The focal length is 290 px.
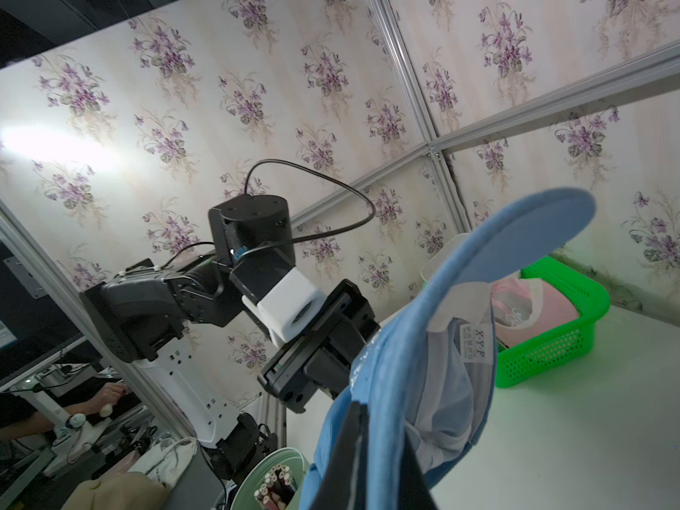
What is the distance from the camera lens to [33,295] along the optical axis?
2.743ft

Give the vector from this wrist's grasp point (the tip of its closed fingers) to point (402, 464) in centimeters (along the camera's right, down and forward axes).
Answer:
(0.5, -0.4, -2.8)

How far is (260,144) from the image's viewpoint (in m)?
0.81

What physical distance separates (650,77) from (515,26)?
26.8cm

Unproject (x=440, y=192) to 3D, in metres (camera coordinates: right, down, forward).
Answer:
(0.338, -0.193, 0.916)

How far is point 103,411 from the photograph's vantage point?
1.23 meters

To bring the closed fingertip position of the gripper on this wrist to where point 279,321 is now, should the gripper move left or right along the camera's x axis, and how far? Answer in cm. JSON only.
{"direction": "left", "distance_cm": 5.1}

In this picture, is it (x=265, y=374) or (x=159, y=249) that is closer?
(x=265, y=374)

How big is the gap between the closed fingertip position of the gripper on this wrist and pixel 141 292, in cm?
38.9

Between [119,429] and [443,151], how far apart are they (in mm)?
1531

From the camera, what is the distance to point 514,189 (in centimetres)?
67.8

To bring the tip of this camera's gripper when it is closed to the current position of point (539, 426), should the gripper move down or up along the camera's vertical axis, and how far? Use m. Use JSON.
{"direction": "down", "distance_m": 0.190}

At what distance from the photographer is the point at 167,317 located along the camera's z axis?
0.51 metres

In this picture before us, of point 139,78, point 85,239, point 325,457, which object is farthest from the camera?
point 85,239

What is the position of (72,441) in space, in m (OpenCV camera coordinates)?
(-1.003, 0.657, 1.194)

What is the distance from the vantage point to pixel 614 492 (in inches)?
11.88

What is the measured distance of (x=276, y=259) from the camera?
0.26 m

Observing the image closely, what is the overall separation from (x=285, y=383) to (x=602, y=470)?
1.348 feet

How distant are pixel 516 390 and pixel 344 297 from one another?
0.41 metres

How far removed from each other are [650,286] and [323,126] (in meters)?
0.81

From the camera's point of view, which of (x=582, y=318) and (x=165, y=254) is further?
(x=165, y=254)

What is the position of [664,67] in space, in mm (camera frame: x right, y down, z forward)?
(385, -207, 299)

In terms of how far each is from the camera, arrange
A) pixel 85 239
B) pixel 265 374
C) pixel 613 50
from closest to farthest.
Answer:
pixel 265 374 → pixel 613 50 → pixel 85 239

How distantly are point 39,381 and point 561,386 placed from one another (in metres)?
1.26

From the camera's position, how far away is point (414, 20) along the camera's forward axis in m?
0.72

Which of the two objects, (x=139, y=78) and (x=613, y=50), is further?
(x=139, y=78)

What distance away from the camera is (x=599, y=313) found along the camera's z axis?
15.74 inches
